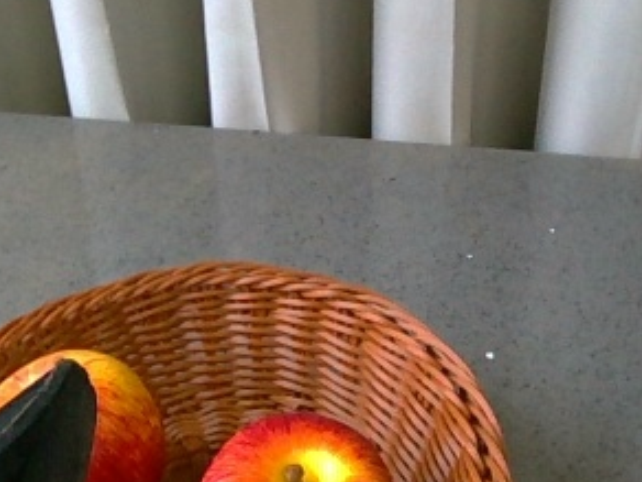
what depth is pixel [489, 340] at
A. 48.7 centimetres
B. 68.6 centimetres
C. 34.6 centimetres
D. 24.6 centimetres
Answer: A
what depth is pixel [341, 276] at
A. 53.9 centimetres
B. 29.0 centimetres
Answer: A
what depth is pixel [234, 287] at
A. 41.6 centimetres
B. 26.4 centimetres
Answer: A
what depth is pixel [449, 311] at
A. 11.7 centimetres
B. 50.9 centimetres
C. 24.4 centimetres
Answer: B
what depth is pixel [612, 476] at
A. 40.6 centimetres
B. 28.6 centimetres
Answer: A
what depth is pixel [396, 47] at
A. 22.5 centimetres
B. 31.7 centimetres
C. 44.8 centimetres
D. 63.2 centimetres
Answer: D
